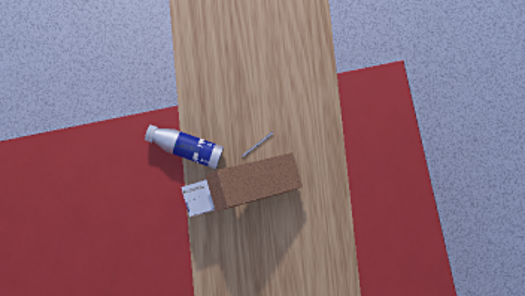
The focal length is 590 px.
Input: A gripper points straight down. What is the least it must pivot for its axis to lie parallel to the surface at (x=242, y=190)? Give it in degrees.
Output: 59
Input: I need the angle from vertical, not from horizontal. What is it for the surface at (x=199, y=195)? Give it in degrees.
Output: 90
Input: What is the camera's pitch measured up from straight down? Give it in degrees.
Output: 7
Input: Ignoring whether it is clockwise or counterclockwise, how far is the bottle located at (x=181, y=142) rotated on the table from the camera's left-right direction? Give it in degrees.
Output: 19
